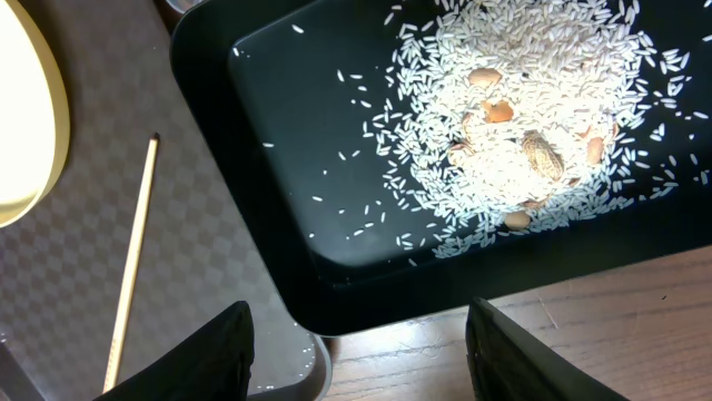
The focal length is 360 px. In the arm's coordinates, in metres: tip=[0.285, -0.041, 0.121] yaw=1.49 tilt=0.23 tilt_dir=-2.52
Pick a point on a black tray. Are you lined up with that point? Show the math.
Black tray: at (352, 287)
Going straight down, the gripper lands at: (385, 202)
Gap right in the image ≈ -0.021 m
Gap up in the image ≈ -0.060 m
Image right, in the arm's axes = (cos(yaw), sin(yaw)) = (cos(1.49), sin(1.49)) = (0.081, 0.997)
Image up, in the arm's axes = (-sin(yaw), cos(yaw)) = (-0.997, 0.081)
Move = gap right × image right + gap up × image up = -0.021 × (0.081, 0.997) + (-0.060) × (-0.997, 0.081) = (0.058, -0.026) m
New position = tip + move = (0.285, -0.041) + (0.058, -0.026) = (0.343, -0.067) m
Distance to move = √(0.058² + (-0.026)²) = 0.064 m
Lined up (within 0.02 m)? 0.064 ≥ 0.02, so no
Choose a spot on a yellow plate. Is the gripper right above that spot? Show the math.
Yellow plate: at (33, 95)
Going straight down, the gripper lands at: (385, 202)
Gap right in the image ≈ -0.237 m
Gap up in the image ≈ 0.063 m
Image right, in the arm's axes = (cos(yaw), sin(yaw)) = (cos(1.49), sin(1.49)) = (0.081, 0.997)
Image up, in the arm's axes = (-sin(yaw), cos(yaw)) = (-0.997, 0.081)
Move = gap right × image right + gap up × image up = -0.237 × (0.081, 0.997) + 0.063 × (-0.997, 0.081) = (-0.082, -0.231) m
New position = tip + move = (0.285, -0.041) + (-0.082, -0.231) = (0.203, -0.272) m
Distance to move = √((-0.082)² + (-0.231)²) = 0.245 m
Lined up (within 0.02 m)? 0.245 ≥ 0.02, so no
